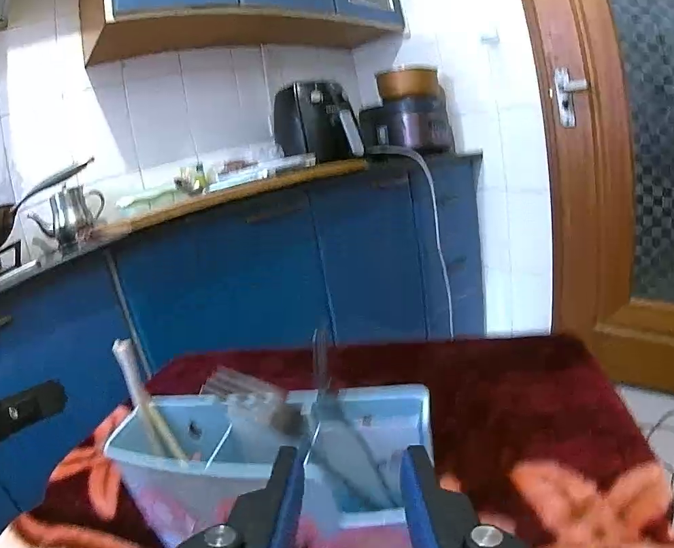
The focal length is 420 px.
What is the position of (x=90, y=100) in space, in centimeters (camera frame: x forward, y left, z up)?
(101.1, 72.1, 55.1)

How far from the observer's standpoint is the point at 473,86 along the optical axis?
1.35 metres

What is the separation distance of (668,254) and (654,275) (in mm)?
82

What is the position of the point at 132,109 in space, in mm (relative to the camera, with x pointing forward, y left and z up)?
(1105, 617, 528)

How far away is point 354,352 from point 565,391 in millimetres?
252

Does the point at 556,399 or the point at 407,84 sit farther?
the point at 407,84

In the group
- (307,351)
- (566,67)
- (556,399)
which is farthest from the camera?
(566,67)

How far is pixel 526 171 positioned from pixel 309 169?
0.82 meters

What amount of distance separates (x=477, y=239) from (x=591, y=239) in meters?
0.45

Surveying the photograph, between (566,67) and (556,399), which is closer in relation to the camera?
(556,399)

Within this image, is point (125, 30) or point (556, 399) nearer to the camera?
point (556, 399)

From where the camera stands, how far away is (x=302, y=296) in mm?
975

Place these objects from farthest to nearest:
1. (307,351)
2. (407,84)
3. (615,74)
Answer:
(407,84) → (615,74) → (307,351)

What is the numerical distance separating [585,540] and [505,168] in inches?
53.57

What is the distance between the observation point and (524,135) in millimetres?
1274

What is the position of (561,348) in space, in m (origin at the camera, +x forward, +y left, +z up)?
(0.422, -0.256, -0.076)

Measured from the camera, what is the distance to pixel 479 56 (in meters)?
1.28

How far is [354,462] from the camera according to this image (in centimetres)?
22.9

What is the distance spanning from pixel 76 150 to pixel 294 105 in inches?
25.64

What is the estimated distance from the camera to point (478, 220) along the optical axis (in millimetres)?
1504

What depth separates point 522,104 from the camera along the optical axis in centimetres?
123.8

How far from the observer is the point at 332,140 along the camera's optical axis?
1.21 metres

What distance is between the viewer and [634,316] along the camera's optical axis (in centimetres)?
108.9
